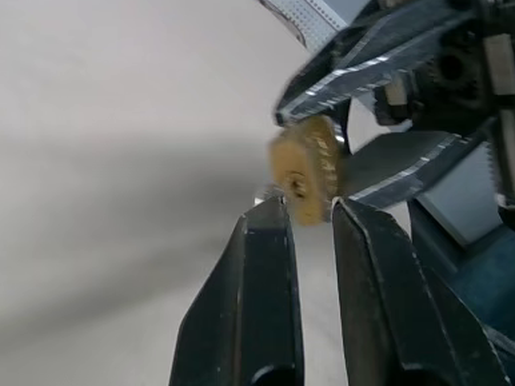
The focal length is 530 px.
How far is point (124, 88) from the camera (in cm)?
33.5
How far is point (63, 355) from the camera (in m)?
0.194
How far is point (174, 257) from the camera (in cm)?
26.9
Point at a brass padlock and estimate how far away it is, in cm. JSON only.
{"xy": [306, 150], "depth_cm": 12.7}
